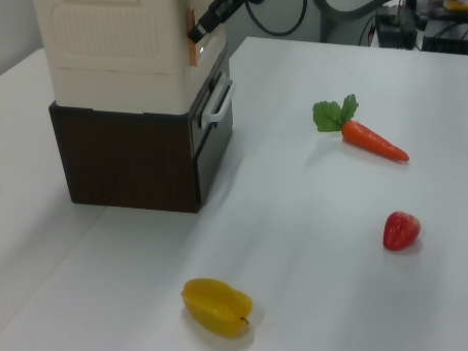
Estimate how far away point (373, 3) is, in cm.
84.0
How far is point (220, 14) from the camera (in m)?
0.969
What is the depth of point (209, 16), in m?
0.981
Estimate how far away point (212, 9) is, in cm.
96.7
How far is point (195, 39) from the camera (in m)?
1.054
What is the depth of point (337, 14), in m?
0.859
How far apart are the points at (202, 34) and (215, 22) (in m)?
0.072
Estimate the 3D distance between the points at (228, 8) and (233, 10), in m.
0.023
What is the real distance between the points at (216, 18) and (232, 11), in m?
0.032
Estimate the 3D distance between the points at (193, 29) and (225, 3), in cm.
9.6
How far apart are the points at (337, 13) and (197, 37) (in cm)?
28.2
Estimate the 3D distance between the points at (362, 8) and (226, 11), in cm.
24.4
